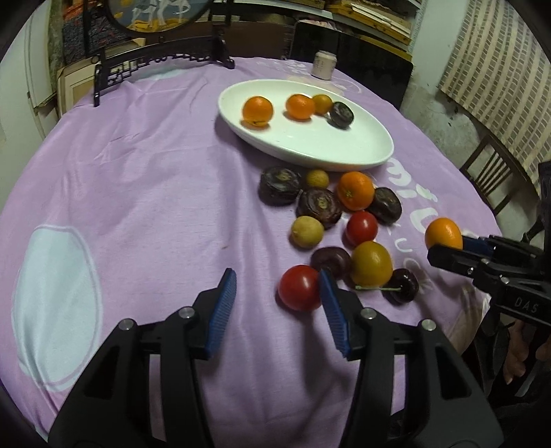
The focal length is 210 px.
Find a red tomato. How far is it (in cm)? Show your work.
Position in the image: (297, 289)
Endpoints: (296, 265), (300, 311)
Size in the image = √((300 − 296)² + (311 − 265)²) = 46 px
Real size ≈ 2.9 cm
Depth = focal length × real size / size in the image = 210 × 2.9 / 46 = 13.2 cm
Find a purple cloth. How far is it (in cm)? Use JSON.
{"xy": [129, 215], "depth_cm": 15.2}
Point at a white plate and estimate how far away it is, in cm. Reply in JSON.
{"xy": [312, 143], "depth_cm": 26.0}
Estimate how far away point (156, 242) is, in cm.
14.6
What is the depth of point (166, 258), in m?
0.141
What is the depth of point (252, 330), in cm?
12.2
